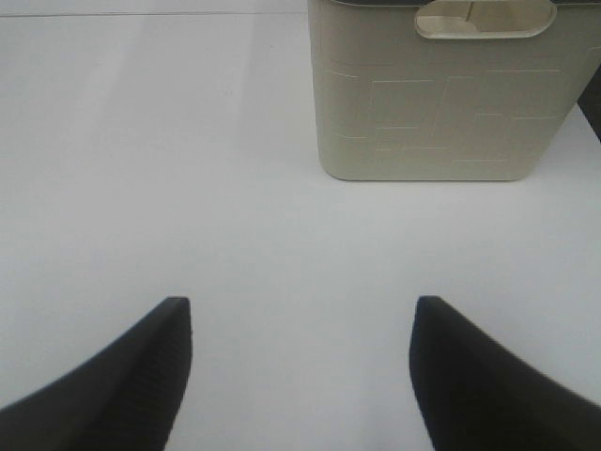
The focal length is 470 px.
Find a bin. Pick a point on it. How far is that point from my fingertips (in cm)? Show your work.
Where the fingertips would meet: pixel (301, 331), depth ≈ 12.0 cm
Bin: pixel (441, 103), depth ≈ 35.1 cm
Forward = object depth − fingertip depth = 35.1 − 12.0 = 23.1 cm
Right of the fingertips ≈ 10.5 cm
Down from the fingertips ≈ -11.0 cm
Total distance = √(forward² + right² + down²) = √(23.1² + 10.5² + (-11.0)²) = 27.7 cm
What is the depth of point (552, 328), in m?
0.338
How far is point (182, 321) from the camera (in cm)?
11.0
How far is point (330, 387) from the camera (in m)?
0.314
